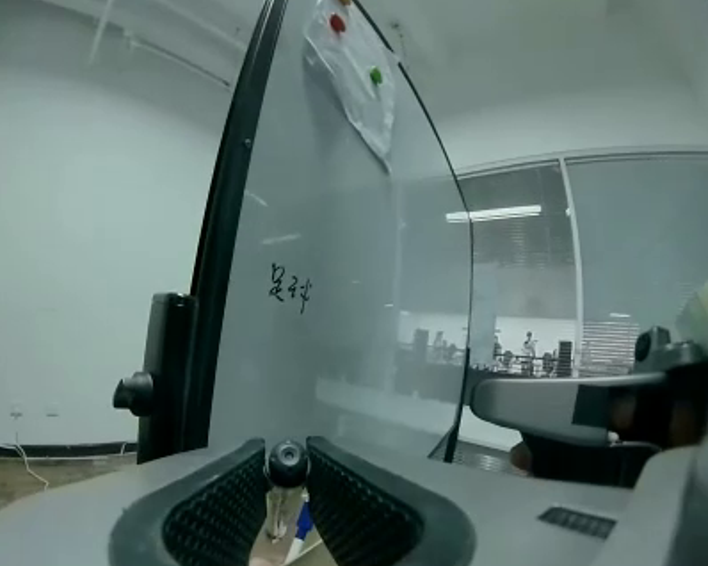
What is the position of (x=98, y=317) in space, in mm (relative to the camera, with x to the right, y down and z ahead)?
(-1627, 193, 1231)

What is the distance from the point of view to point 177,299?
4.65 inches

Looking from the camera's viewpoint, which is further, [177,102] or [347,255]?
[177,102]

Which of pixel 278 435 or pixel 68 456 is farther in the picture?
pixel 68 456

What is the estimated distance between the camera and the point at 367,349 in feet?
1.05

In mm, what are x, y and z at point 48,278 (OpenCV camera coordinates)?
(-1795, -84, 971)

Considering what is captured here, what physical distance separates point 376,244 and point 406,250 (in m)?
0.12

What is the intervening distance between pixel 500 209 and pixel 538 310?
2.451ft

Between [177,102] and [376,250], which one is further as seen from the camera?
[177,102]

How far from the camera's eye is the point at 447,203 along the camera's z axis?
2.602ft

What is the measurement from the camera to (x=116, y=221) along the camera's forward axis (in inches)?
54.04

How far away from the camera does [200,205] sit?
1941 millimetres

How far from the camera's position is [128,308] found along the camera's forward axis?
141.5 cm

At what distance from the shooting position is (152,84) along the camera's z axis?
5.132 feet

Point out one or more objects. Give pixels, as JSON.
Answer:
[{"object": "marker", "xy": [283, 509]}]

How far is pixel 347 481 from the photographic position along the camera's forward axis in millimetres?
76

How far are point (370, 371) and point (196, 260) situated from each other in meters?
0.25

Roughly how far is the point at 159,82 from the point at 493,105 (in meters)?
2.74
